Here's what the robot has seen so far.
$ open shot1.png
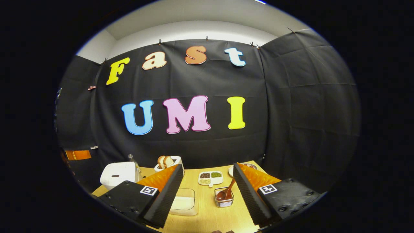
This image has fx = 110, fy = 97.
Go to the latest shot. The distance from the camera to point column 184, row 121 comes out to 82.0 cm.
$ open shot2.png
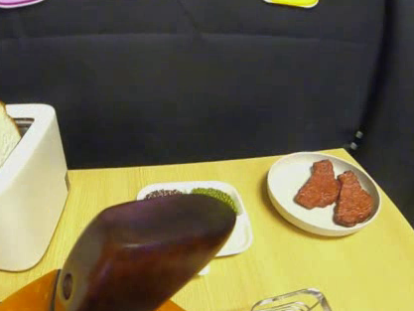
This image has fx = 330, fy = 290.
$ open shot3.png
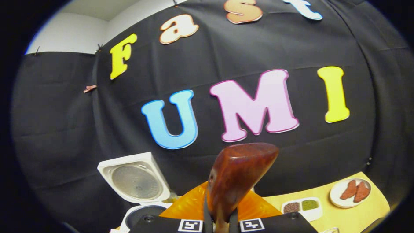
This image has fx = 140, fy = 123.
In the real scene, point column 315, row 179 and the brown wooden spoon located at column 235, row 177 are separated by 80.7 cm, point to point.
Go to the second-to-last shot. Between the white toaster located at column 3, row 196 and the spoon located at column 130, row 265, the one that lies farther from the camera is the white toaster.
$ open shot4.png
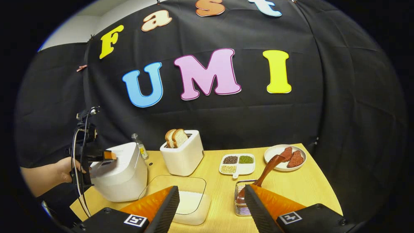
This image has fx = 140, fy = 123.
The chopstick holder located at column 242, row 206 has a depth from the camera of 27.4 cm.
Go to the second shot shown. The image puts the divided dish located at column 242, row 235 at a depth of 43.1 cm.
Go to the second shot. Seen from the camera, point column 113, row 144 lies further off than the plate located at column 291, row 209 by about 17.0 cm.
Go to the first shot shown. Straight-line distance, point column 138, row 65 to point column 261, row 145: 152.0 cm.
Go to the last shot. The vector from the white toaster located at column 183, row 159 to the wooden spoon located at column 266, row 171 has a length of 34.4 cm.
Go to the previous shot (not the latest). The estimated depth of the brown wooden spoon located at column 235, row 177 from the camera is 6.5 cm.
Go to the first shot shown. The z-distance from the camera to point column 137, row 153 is 75.0 cm.
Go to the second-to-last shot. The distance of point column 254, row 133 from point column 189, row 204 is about 56.8 cm.
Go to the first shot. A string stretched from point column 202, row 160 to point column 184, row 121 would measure 41.6 cm.
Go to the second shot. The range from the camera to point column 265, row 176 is 56.8 cm.
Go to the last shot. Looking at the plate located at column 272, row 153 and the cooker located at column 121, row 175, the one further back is the plate.
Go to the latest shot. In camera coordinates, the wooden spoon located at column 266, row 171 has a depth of 30.0 cm.
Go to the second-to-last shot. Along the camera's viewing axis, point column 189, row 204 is 8.9 cm out.
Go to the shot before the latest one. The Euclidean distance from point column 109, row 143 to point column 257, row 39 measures 109.0 cm.
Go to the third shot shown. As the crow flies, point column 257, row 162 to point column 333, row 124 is 72.7 cm.
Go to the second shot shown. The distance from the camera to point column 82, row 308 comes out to 6.8 cm.
